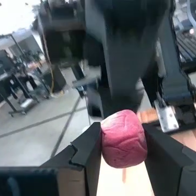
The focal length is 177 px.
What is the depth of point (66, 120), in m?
2.776
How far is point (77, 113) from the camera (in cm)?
285.2
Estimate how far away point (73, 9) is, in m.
0.176
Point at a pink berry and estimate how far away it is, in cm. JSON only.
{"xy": [123, 138], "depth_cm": 9.4}
